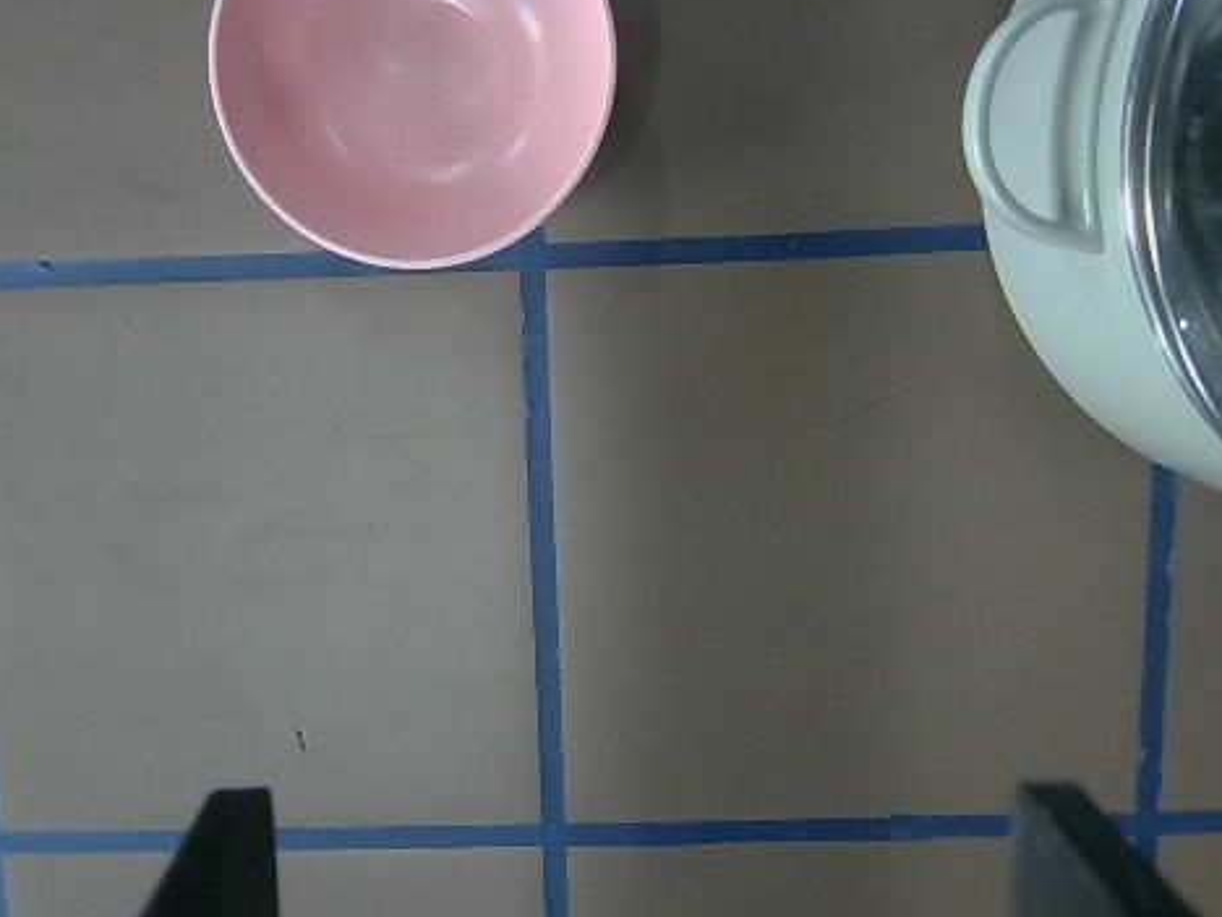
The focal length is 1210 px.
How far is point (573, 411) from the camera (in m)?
0.47
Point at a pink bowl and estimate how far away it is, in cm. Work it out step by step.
Position in the image: (416, 48)
Edge pixels: (210, 58), (612, 58)
Size in pixels = 612 − 210 = 402 px
Physical size ≈ 13.3 cm
Distance from the camera = focal length × physical size / size in pixels = 1210 × 13.3 / 402 = 40.0 cm
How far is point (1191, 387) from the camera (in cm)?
32.0
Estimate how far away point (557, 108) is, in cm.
42.4
